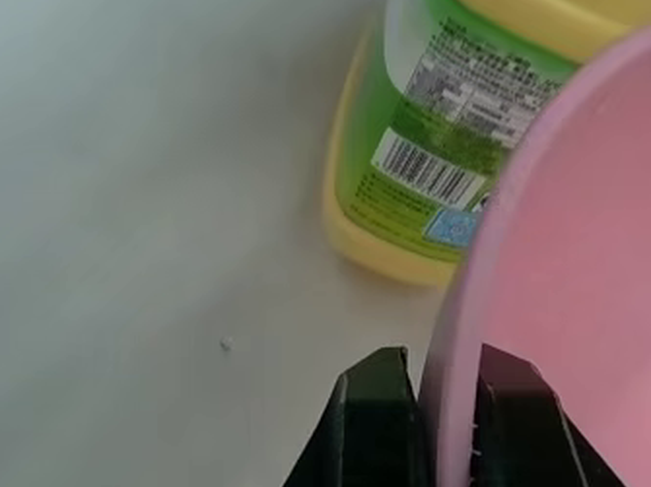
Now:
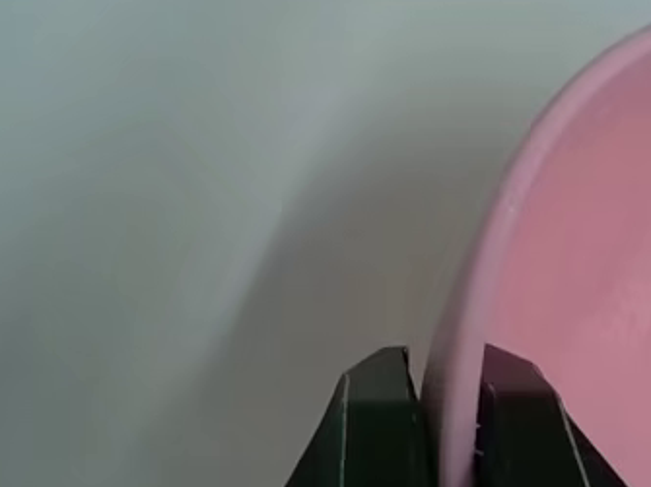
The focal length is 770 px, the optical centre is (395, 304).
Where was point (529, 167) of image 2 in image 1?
moved
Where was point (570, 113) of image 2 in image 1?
moved
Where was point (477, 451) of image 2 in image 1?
on the gripper
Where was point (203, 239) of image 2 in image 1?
out of view
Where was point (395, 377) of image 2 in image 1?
on the gripper
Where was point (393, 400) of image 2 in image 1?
on the gripper
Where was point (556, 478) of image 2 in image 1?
on the gripper
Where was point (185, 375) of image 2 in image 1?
out of view
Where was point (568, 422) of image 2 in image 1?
on the gripper
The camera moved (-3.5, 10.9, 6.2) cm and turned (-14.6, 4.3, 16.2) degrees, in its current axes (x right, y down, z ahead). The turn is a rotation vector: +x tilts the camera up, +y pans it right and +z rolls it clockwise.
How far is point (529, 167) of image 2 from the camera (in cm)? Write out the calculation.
Same point in image 1: it moved, so can't triangulate
Depth ≈ 7.9 cm
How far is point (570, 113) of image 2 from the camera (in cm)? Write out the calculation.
Same point in image 1: it moved, so can't triangulate
Depth ≈ 8.0 cm
